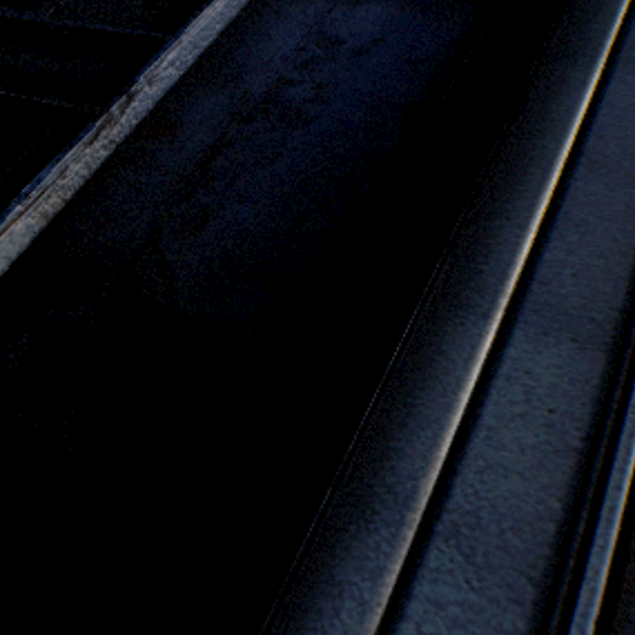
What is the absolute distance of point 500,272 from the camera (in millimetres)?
2939

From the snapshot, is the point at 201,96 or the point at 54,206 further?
the point at 201,96

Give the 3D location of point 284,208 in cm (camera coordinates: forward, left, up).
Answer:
(319, 17, 49)

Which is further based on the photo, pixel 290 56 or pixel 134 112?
pixel 290 56

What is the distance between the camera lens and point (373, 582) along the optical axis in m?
2.22

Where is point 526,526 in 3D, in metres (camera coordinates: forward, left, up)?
(2.32, -0.59, -0.61)

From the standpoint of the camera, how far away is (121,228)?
316cm

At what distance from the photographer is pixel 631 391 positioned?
8.54 ft

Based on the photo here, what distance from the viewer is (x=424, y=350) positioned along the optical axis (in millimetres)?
2722

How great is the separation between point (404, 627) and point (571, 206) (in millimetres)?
1828

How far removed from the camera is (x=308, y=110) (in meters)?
3.63

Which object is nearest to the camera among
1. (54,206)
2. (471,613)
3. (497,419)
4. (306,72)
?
(471,613)

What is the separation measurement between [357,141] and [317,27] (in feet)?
3.52

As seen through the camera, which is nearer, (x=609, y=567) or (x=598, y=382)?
(x=609, y=567)

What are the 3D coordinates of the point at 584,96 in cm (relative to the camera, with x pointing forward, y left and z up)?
(358, -119, 103)

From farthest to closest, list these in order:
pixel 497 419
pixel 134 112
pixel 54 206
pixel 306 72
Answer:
pixel 306 72, pixel 134 112, pixel 54 206, pixel 497 419

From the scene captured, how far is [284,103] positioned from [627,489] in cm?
232

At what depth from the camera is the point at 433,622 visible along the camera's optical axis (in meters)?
2.15

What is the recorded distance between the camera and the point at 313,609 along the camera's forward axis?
2167 millimetres

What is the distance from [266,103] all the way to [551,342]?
6.11ft

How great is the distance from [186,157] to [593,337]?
6.35ft

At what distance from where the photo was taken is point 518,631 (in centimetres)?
214

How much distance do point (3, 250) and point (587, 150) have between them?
2.58 m
